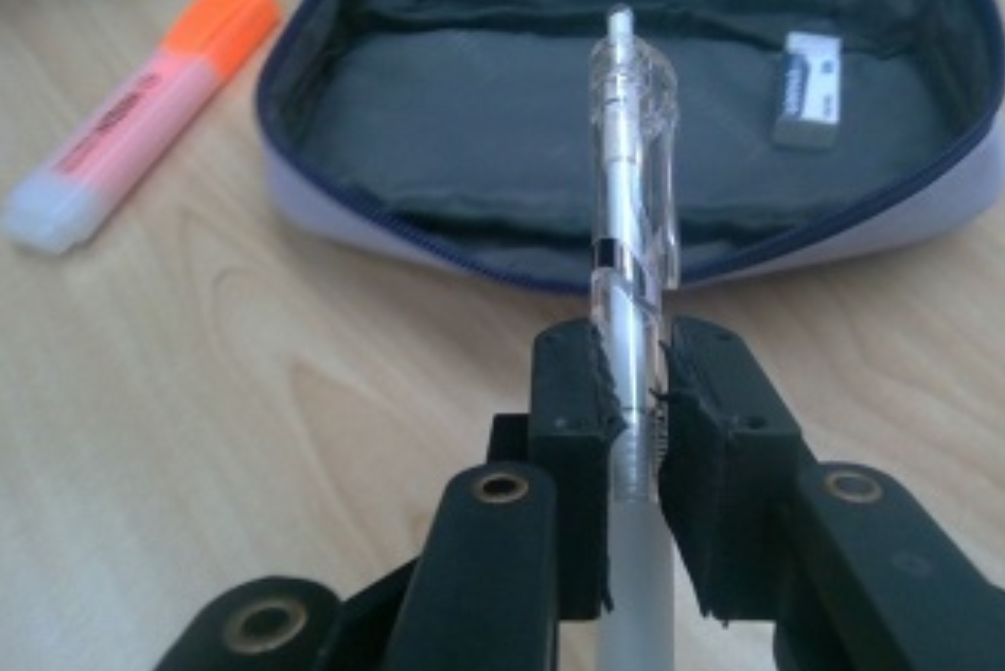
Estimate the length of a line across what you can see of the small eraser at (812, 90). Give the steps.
True size ≈ 1.7 cm
Opposite edges: (779, 89), (836, 92)
Apparent size = √((836 - 779)² + (92 - 89)²) = 57 px
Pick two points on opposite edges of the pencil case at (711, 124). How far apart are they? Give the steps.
True size ≈ 18.3 cm
Opposite edges: (259, 124), (997, 124)
Apparent size = 997 - 259 = 738 px
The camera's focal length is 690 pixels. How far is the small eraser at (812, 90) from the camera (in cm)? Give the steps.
Depth = focal length × true size / apparent size = 690 × 1.7 / 57 = 20.6 cm
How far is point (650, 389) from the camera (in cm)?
9.8
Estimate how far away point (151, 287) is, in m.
0.205
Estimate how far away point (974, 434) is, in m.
0.180
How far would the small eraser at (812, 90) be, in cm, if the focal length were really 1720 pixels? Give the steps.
Depth = focal length × true size / apparent size = 1720 × 1.7 / 57 = 51.3 cm
